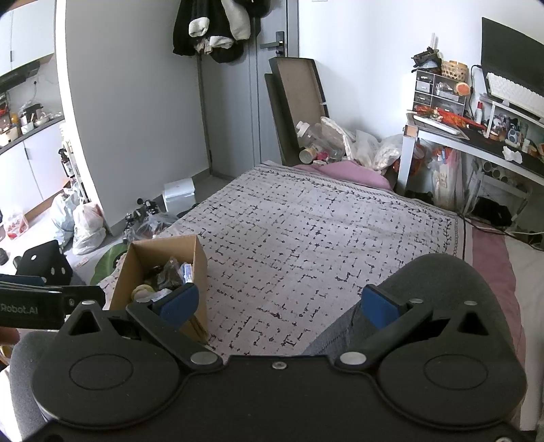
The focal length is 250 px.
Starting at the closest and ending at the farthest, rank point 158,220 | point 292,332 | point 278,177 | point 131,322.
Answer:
1. point 131,322
2. point 292,332
3. point 278,177
4. point 158,220

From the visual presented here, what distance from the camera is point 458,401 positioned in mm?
33

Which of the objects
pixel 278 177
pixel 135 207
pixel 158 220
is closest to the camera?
pixel 278 177

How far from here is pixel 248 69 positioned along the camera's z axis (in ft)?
4.259

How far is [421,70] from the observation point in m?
0.746

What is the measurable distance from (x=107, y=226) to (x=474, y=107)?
2011 mm

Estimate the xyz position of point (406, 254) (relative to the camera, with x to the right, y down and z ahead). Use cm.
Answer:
(28.7, 6.9, 51.9)

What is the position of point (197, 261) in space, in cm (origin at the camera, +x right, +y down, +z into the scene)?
(-14.9, 6.9, 43.9)

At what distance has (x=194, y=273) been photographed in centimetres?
40.9

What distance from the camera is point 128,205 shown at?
1383 millimetres

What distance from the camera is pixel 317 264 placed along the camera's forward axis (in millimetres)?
516

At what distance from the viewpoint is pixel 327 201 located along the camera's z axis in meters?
0.716

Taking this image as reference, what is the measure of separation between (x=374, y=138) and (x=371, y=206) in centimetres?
51.4

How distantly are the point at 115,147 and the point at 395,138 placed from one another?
1.437 meters

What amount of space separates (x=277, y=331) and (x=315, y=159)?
31.31 inches

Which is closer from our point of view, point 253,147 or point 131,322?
point 131,322

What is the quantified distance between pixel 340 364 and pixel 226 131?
1765 mm

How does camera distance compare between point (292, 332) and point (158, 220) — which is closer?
point (292, 332)

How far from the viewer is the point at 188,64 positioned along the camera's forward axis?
1.364 meters

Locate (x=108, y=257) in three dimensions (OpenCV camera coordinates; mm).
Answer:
(-959, 190, 1181)

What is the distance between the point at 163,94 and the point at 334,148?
3.665 ft

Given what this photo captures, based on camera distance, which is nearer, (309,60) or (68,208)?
(309,60)

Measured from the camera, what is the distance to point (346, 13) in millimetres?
844
